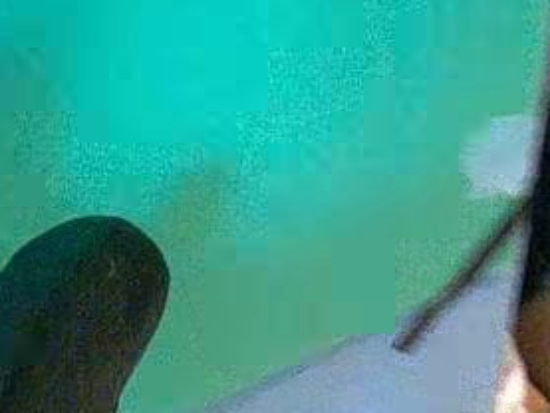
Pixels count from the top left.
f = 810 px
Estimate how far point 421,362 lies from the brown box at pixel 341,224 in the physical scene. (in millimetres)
I can't tell, because I don't see any brown box.

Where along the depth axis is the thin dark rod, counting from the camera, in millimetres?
The camera is 422 millimeters from the thin dark rod.

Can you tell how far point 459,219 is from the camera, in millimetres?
It's roughly 394 millimeters from the lens.

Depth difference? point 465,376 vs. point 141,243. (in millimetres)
381 millimeters behind.

